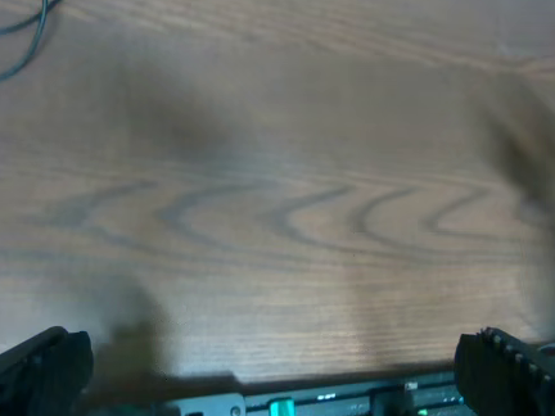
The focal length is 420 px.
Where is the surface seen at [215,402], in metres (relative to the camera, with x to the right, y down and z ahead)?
(-0.054, 0.167, 0.358)

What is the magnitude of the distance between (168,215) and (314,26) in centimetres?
30.4

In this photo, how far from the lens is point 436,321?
0.47 metres

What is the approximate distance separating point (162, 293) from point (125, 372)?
0.07m

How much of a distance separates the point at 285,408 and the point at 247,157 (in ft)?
0.83

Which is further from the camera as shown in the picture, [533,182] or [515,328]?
[533,182]

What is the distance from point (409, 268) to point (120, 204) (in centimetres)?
32.0

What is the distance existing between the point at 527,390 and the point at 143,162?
1.301ft

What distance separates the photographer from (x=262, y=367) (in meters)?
0.41

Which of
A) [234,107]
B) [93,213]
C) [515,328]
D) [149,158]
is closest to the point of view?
[93,213]

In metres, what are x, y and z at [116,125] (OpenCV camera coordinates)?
(-0.164, -0.084, 0.423)

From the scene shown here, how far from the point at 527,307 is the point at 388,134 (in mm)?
272

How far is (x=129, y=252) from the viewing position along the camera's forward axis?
0.40 meters

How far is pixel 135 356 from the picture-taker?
0.38 meters

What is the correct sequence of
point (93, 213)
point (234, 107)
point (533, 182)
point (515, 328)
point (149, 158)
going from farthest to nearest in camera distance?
1. point (533, 182)
2. point (515, 328)
3. point (234, 107)
4. point (149, 158)
5. point (93, 213)

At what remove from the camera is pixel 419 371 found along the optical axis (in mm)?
449

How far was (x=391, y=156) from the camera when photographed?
0.51m

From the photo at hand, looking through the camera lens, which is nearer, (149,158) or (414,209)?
(149,158)

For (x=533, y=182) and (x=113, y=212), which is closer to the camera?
(x=113, y=212)

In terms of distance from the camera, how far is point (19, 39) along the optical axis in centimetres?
41.7

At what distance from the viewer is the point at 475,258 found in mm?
506

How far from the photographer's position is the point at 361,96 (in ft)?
1.70

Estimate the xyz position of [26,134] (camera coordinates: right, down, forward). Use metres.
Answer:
(-0.241, -0.071, 0.396)
